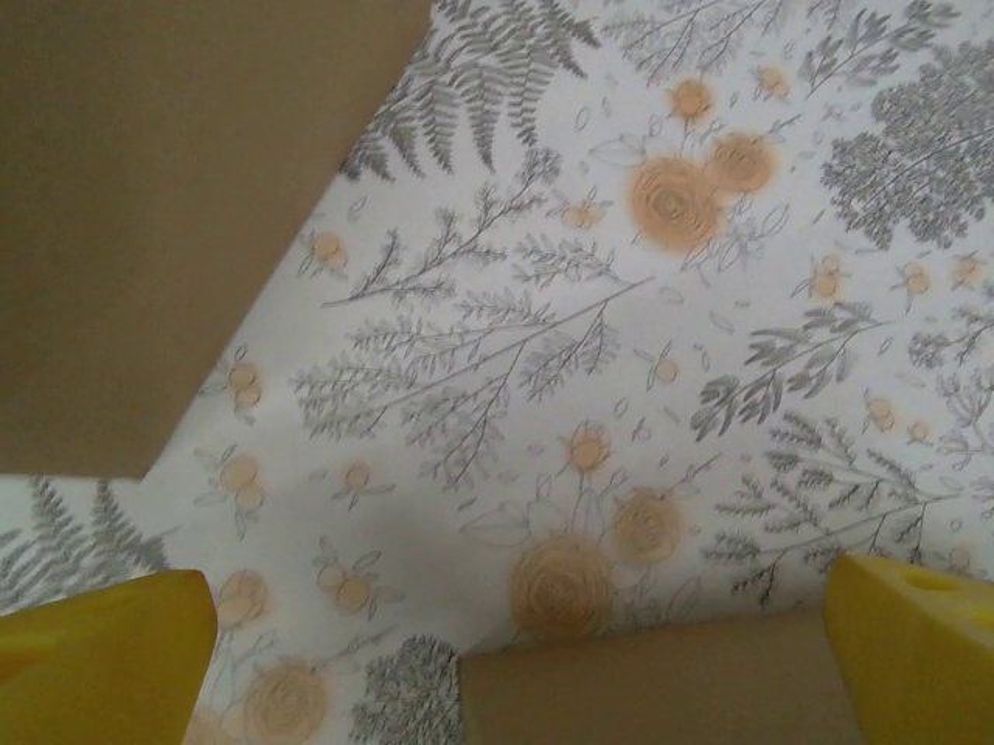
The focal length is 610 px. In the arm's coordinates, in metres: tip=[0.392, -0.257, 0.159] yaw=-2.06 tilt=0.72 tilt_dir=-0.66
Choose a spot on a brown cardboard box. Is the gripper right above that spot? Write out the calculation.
Brown cardboard box: at (177, 132)
Going straight down, the gripper lands at: (459, 558)
Error right in the picture ≈ -0.072 m
Error up in the picture ≈ 0.099 m
Picture right, in the arm's axes = (cos(yaw), sin(yaw)) = (cos(-2.06), sin(-2.06)) = (-0.470, -0.883)
Picture up, in the arm's axes = (-sin(yaw), cos(yaw)) = (0.883, -0.470)
Move = error right × picture right + error up × picture up = -0.072 × (-0.470, -0.883) + 0.099 × (0.883, -0.470) = (0.121, 0.017) m
Goal = tip + move = (0.392, -0.257) + (0.121, 0.017) = (0.513, -0.240) m
Distance to move = √(0.121² + 0.017²) = 0.122 m
Lined up (within 0.02 m)? 0.122 ≥ 0.02, so no
